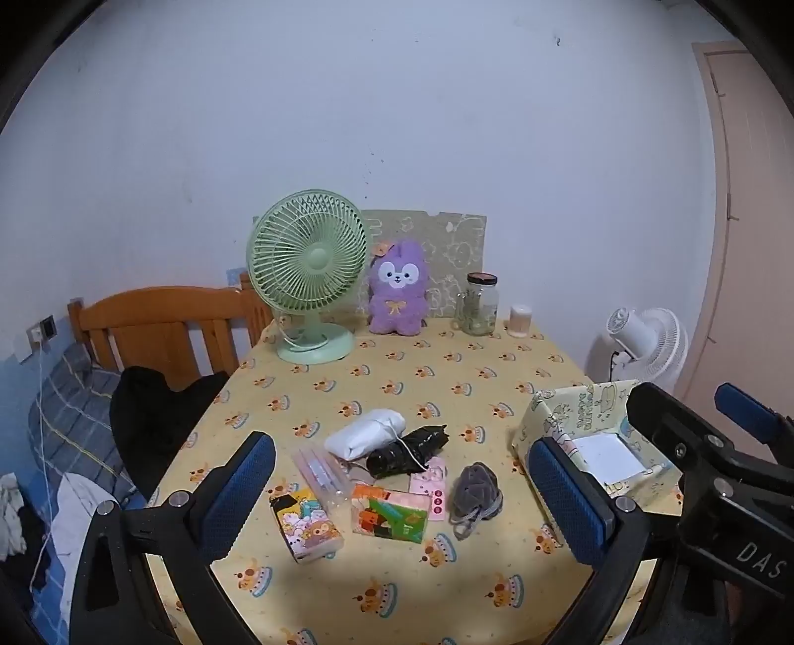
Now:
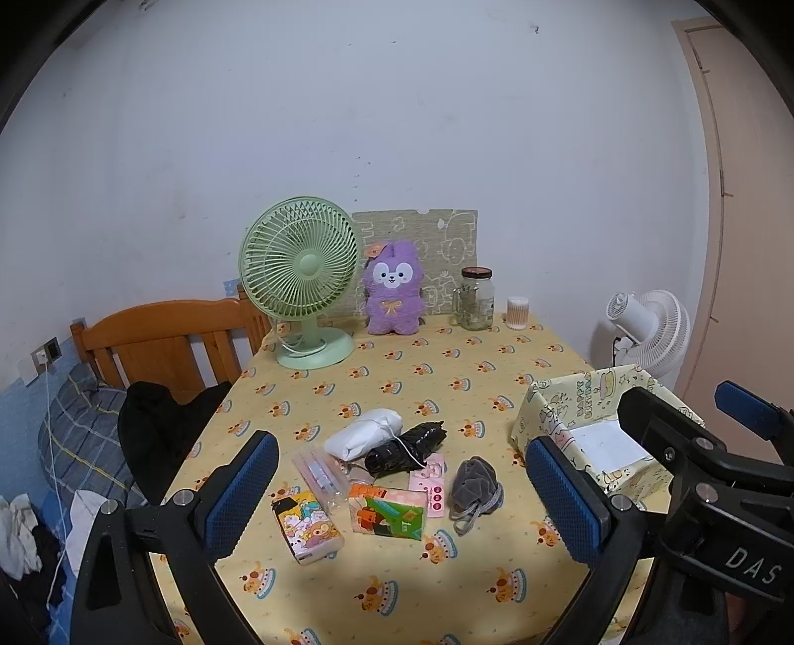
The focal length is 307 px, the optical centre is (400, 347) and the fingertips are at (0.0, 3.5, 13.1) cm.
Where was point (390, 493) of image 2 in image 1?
[393, 495]
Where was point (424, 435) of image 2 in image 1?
[426, 438]
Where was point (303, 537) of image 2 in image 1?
[303, 536]
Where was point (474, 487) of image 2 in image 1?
[476, 492]
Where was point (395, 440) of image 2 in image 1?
[398, 442]
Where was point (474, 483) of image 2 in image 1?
[477, 489]
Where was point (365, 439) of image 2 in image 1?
[368, 439]
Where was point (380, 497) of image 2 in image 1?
[384, 499]
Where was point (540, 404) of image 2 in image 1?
[544, 414]
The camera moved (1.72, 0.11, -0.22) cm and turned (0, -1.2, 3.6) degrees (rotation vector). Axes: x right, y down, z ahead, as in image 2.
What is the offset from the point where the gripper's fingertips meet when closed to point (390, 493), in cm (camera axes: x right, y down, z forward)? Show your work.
In image 1: (393, 495)
Lens distortion: too large to triangulate
Estimated depth ≈ 25.6 cm
Right of the camera ≈ -0.9 cm
Down from the camera ≈ 13.3 cm
Offset = (right, down, depth) - fingertips = (-0.9, 13.3, 25.6) - (0.0, 3.5, 13.1) = (-0.9, 9.8, 12.5) cm
Between the fingers? no
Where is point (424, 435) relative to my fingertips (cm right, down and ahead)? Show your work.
In image 1: (426, 438)
Lens distortion: too large to triangulate
Estimated depth ≈ 34.8 cm
Right of the camera ≈ 2.8 cm
Down from the camera ≈ 10.4 cm
Offset = (right, down, depth) - fingertips = (2.8, 10.4, 34.8) - (0.0, 3.5, 13.1) = (2.8, 6.9, 21.7) cm
Between the fingers? no
